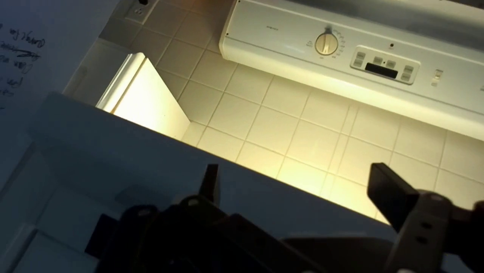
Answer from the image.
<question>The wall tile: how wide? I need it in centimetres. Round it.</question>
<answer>12</answer>
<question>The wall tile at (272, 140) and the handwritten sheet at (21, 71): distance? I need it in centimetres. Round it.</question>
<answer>56</answer>
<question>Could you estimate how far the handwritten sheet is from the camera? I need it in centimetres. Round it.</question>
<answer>44</answer>
